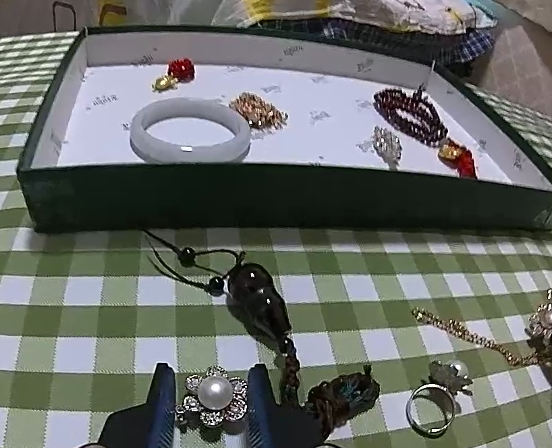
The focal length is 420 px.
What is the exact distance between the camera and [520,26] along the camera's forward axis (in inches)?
53.65

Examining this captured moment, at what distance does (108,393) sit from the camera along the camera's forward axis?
0.12 meters

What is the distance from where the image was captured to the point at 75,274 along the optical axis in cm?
15.3

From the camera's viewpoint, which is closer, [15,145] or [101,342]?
[101,342]

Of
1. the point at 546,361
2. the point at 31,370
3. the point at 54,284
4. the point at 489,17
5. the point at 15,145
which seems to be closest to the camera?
the point at 31,370

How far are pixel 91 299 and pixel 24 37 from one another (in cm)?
43.7

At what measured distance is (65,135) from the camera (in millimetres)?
223

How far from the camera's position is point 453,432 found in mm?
135

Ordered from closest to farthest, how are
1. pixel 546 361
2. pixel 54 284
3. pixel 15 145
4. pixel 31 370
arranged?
pixel 31 370
pixel 54 284
pixel 546 361
pixel 15 145

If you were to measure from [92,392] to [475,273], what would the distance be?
0.633ft

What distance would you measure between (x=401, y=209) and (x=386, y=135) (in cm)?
8.9

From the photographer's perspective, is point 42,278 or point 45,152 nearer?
point 42,278

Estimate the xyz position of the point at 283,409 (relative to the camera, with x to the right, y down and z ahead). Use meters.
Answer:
(0.003, 0.045, 0.096)

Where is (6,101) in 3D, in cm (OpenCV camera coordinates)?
(-19.2, -9.8, 25.1)

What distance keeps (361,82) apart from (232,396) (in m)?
0.33

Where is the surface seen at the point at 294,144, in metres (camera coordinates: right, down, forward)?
(0.012, -0.050, 0.258)

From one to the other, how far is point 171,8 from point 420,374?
1.812ft

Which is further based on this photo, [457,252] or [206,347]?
[457,252]

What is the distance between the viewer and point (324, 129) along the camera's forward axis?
28.3 centimetres

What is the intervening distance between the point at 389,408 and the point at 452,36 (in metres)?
1.34

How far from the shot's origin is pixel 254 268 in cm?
15.6

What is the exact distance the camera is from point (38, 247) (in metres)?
0.16

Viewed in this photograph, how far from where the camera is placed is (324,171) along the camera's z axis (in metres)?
0.18
